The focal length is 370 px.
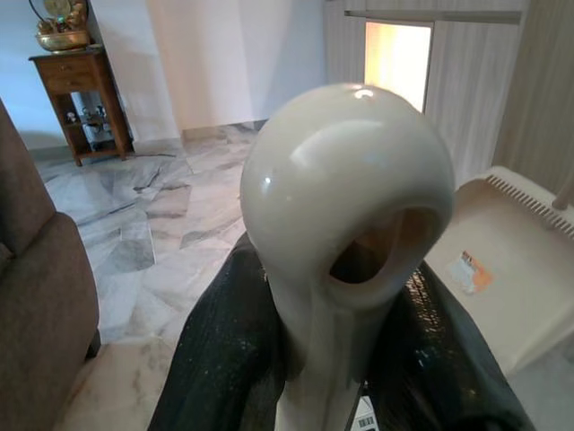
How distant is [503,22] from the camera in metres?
0.883

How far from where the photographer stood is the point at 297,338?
64 mm

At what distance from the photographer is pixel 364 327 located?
6.2 cm

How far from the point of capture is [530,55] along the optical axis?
851 millimetres

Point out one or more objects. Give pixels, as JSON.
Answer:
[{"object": "cream knob", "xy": [345, 193]}]

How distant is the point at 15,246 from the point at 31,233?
0.044 metres

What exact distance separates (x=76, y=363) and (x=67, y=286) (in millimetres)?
207

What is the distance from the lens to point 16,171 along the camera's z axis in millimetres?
806

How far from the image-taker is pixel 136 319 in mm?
1227

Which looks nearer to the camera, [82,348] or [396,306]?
[396,306]

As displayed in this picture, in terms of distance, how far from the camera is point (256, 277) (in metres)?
0.067

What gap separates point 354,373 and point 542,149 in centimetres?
112.8

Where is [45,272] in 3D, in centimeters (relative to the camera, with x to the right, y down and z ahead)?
(-55.4, 13.0, 82.0)

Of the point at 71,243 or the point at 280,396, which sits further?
the point at 71,243

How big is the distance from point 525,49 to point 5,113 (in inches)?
46.80

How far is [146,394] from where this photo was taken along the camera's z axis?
3.216ft

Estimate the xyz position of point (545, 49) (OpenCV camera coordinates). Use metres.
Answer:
(0.596, -0.386, 0.850)

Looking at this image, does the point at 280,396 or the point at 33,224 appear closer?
the point at 280,396
